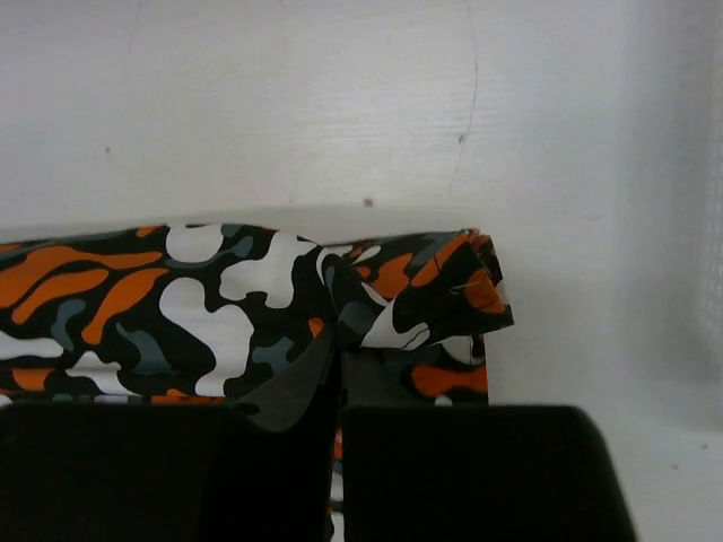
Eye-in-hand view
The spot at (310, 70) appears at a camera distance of 11.7 inches.
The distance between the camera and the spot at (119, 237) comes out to 13.0 inches.
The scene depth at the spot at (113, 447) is 1.2 inches.
